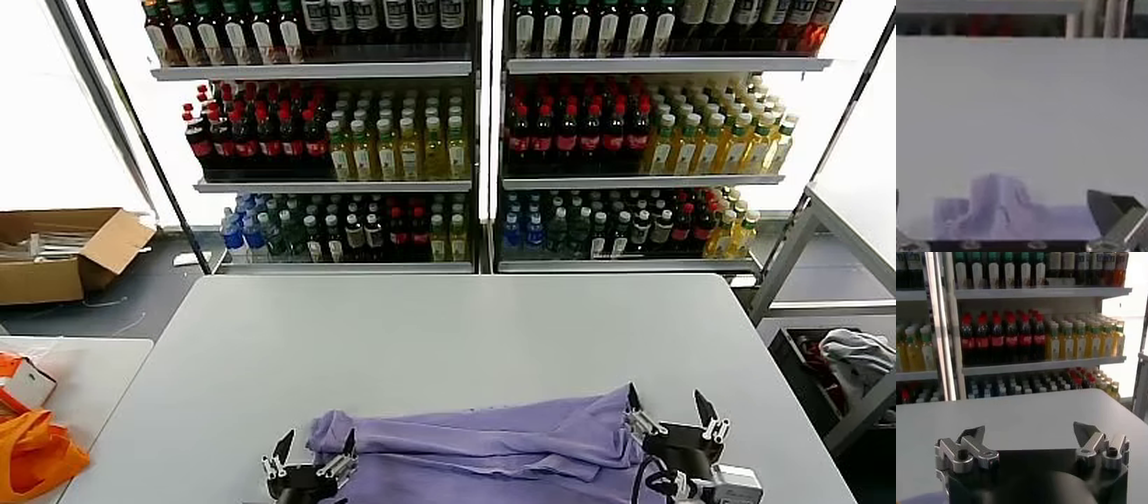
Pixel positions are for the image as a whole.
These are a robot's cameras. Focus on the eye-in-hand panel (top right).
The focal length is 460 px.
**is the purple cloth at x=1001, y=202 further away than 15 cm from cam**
yes

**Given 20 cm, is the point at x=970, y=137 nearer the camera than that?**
no

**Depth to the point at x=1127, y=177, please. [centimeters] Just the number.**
34.9

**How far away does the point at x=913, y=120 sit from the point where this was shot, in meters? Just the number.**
0.399

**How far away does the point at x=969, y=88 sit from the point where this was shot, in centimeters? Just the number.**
46.1

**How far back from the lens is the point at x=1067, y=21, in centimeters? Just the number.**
135.0

